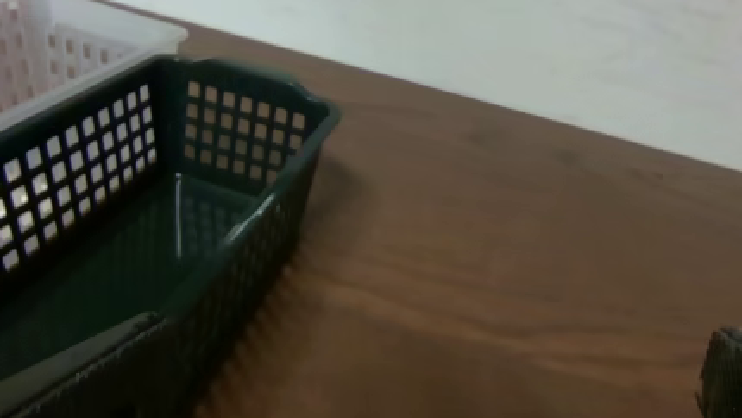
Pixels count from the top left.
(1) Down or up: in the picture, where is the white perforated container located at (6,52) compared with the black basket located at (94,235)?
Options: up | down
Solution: up
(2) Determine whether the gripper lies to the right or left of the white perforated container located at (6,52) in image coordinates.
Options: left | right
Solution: right
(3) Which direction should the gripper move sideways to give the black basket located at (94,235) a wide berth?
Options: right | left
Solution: right
